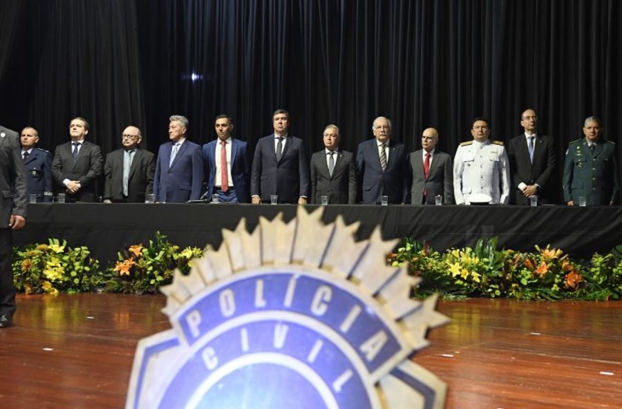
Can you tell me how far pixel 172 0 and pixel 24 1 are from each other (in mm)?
1497

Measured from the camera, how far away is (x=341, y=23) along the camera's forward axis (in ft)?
27.6

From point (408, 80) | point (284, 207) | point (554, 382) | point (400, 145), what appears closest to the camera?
point (554, 382)

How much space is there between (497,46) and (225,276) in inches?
283

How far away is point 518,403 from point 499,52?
5.81m

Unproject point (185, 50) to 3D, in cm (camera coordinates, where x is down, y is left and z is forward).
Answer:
(-165, 134, 890)

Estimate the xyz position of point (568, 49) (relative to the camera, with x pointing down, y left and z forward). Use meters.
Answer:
(-1.42, -2.36, 7.62)

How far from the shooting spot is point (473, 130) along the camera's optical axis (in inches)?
251

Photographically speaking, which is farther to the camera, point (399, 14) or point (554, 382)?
point (399, 14)

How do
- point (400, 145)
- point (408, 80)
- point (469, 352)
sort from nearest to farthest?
point (469, 352) → point (400, 145) → point (408, 80)

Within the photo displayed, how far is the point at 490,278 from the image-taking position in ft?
17.6

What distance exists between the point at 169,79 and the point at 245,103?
0.86 meters

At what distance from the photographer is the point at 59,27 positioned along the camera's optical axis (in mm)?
8523

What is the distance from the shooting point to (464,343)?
3.59 meters

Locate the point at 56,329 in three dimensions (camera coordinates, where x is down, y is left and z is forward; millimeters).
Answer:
(594, 1207, 3939)

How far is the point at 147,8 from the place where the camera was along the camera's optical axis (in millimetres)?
8578

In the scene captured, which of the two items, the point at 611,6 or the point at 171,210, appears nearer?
the point at 171,210

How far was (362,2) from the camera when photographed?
837 centimetres

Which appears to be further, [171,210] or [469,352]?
[171,210]

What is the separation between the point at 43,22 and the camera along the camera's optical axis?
28.1 ft

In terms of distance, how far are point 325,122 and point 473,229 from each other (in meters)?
3.37

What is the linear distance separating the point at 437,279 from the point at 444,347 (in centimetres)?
179

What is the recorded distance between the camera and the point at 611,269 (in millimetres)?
5410
